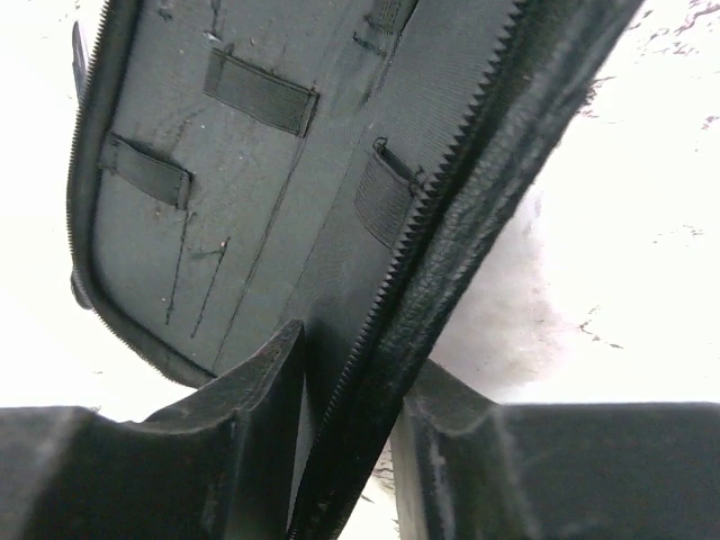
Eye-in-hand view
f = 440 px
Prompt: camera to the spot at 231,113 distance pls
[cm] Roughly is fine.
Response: 17 centimeters

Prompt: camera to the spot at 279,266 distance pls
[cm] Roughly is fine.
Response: 17 centimeters

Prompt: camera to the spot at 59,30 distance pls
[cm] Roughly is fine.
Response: 21 centimeters

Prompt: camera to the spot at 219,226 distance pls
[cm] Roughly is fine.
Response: 18 centimeters

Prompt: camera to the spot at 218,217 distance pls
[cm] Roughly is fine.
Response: 18 centimeters

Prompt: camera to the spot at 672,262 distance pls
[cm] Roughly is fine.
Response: 12 centimeters

